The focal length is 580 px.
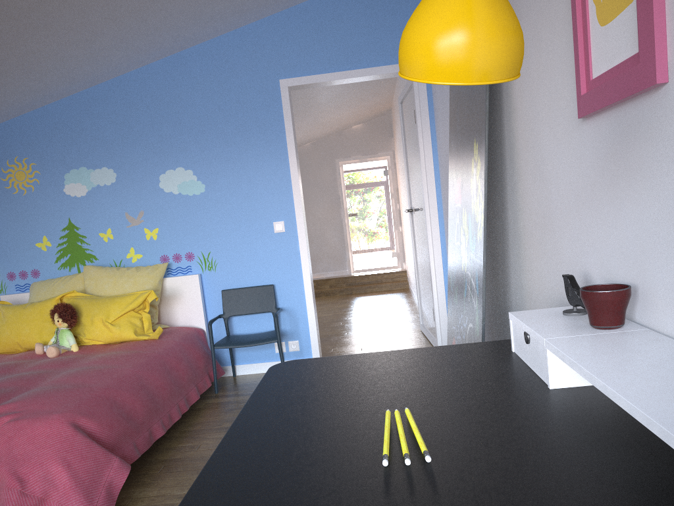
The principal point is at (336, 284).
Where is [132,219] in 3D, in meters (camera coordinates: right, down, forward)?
(-1.53, -0.49, 4.37)

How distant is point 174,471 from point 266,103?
8.62 ft

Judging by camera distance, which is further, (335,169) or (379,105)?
(335,169)

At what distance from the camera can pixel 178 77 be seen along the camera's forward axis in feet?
13.9

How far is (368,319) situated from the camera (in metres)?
7.67

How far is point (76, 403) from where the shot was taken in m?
2.60

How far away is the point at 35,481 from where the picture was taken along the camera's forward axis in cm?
224

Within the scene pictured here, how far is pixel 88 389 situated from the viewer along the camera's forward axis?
2.79m

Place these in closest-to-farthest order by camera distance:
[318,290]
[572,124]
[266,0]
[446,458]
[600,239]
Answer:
[446,458] → [600,239] → [572,124] → [266,0] → [318,290]

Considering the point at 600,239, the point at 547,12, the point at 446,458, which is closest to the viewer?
the point at 446,458

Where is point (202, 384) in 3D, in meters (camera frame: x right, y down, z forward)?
(-0.89, 0.65, 3.84)

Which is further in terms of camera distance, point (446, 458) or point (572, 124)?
point (572, 124)

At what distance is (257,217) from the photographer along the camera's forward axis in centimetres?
431

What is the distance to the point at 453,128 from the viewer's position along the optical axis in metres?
2.74

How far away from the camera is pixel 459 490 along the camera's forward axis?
77 cm

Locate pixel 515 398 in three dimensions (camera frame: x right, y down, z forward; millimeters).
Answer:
(331, 212, 1085)

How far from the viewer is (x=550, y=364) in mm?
1109

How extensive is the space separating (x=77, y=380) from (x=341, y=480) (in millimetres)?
2447

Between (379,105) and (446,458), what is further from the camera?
(379,105)

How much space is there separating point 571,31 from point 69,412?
234cm

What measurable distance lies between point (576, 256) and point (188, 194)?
11.0 feet

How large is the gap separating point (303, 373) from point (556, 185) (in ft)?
2.81

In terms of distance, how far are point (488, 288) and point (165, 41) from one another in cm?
276
